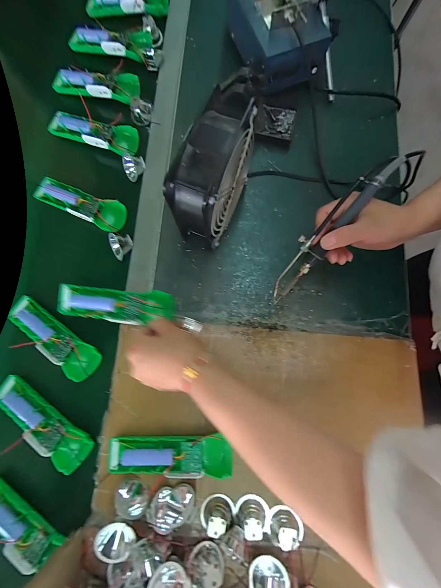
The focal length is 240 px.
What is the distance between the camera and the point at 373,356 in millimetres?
350

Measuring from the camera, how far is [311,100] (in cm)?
41.2

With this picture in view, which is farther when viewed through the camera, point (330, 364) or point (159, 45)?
point (159, 45)

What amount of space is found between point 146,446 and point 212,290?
9.04 inches

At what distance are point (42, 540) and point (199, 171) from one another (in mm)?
477

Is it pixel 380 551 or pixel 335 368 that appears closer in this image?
pixel 380 551

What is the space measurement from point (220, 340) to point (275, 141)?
0.34 metres

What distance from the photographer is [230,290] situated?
1.240ft

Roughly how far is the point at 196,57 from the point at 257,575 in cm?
75.7

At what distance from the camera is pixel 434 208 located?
0.27 meters

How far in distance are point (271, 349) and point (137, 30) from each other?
1.750 feet

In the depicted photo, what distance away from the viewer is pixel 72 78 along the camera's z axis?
1.234 ft

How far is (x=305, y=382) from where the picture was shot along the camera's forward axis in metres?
0.34

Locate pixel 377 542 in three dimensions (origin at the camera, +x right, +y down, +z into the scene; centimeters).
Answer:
(9.2, 14.5, 14.2)

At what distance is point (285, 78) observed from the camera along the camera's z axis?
391 millimetres

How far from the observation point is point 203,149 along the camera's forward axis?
256 mm

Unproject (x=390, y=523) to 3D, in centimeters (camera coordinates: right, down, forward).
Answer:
(10.3, 14.0, 14.7)

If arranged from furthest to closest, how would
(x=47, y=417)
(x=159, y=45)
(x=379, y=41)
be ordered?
(x=379, y=41) > (x=159, y=45) > (x=47, y=417)

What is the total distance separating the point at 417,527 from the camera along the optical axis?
14.6 centimetres

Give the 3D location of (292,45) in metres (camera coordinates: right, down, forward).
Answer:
(0.105, -0.360, 0.350)

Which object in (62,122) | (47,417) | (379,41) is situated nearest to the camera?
(47,417)

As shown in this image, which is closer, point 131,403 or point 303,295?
point 131,403

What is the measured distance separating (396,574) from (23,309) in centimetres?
45.5
